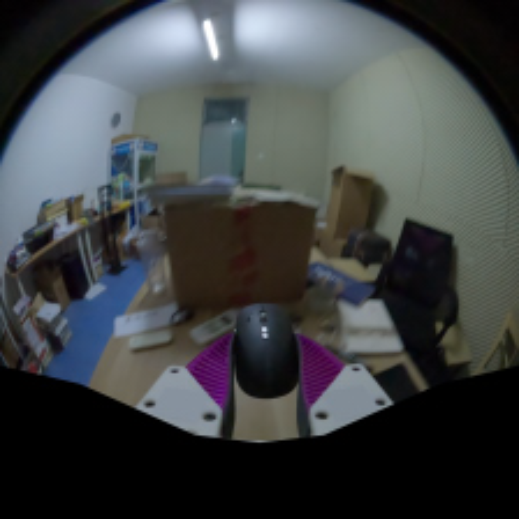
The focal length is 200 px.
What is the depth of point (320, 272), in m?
0.789
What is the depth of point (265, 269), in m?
0.569
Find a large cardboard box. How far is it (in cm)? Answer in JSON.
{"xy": [221, 256], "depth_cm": 52.2}
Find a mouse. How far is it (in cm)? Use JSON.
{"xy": [265, 351], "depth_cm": 12.4}
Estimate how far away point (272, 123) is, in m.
3.168
